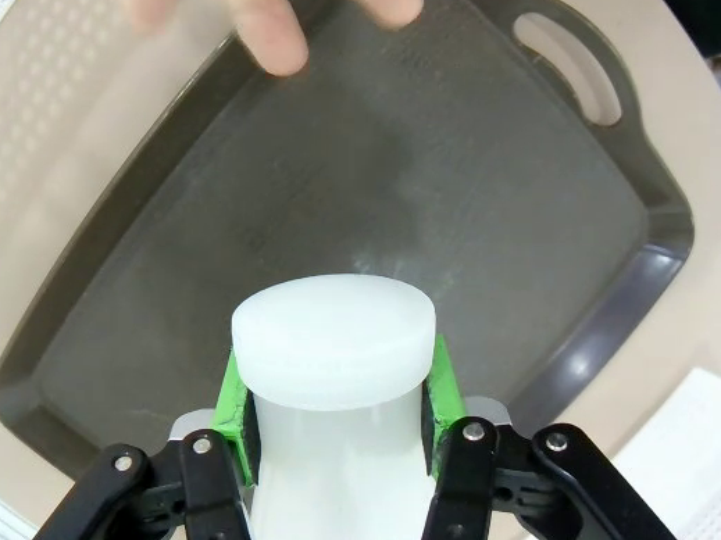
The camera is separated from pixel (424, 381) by 12.7 cm.
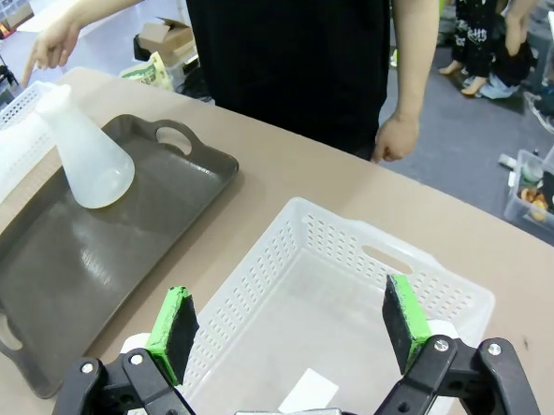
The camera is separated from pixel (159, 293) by 36.6 cm.
